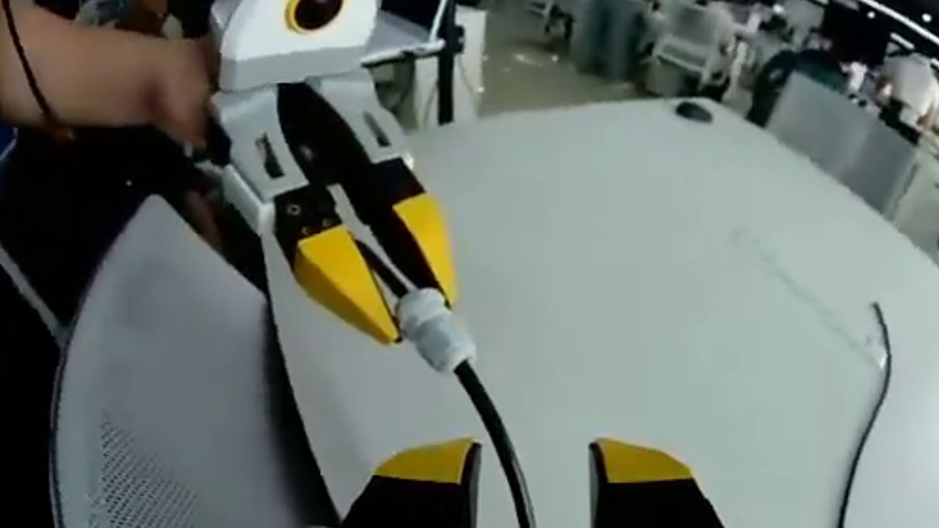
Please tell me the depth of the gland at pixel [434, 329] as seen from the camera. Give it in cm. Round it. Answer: 13 cm
